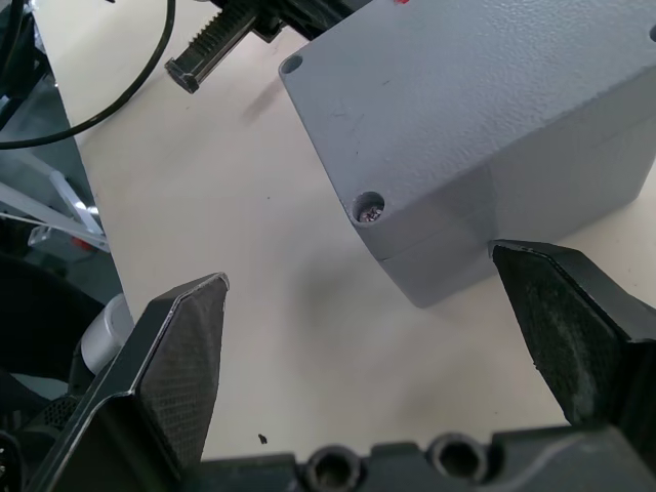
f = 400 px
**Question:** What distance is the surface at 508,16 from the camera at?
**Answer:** approximately 0.096 m

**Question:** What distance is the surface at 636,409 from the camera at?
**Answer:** approximately 0.061 m

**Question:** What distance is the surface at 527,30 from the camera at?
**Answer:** approximately 0.092 m

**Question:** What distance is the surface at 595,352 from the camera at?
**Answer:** approximately 0.065 m

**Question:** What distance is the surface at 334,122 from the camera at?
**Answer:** approximately 0.105 m

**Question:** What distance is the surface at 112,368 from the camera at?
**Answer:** approximately 0.064 m

